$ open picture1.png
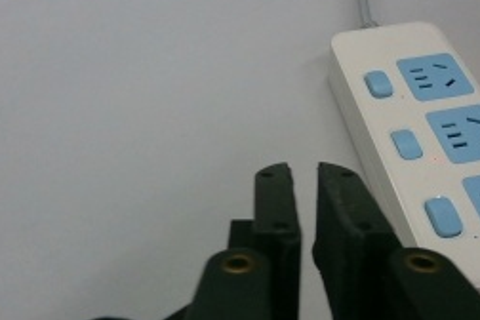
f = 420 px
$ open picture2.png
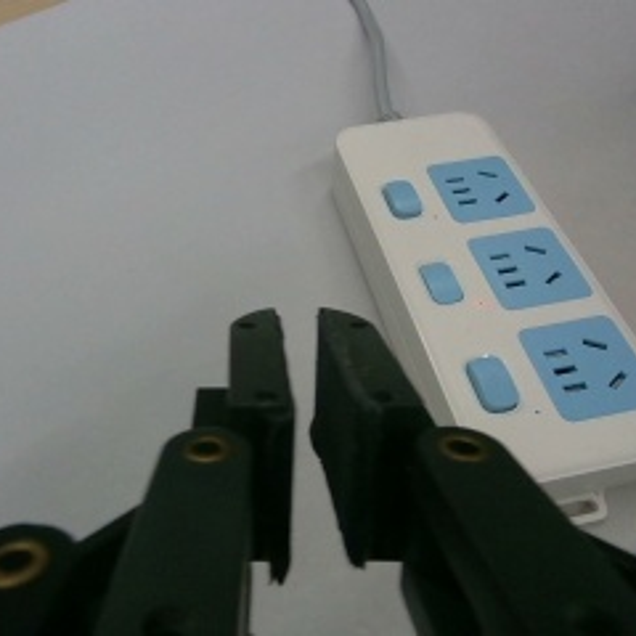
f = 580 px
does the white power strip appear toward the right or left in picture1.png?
right
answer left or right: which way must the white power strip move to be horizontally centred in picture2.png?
left
